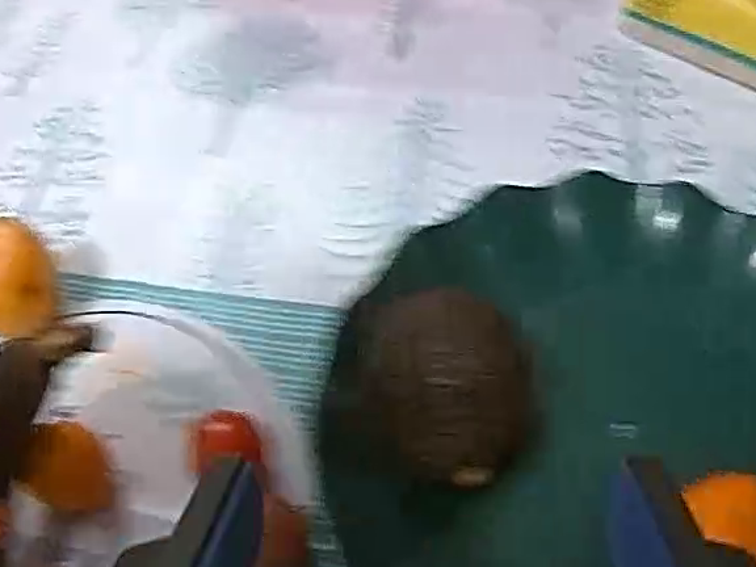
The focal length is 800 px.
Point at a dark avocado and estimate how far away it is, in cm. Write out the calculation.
Pixel: (445, 383)
Edges: (446, 288), (446, 482)
Size in the image = 482 - 288 = 194 px
Actual size ≈ 6.8 cm
Depth = focal length × actual size / size in the image = 800 × 6.8 / 194 = 28.0 cm
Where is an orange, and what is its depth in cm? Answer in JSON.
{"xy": [8, 272], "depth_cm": 31.9}
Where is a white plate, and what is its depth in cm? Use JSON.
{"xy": [171, 357], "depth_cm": 34.2}
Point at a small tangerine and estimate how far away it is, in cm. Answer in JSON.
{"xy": [746, 520], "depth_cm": 24.7}
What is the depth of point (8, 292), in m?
0.320
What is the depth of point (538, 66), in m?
0.463
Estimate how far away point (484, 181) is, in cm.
40.4
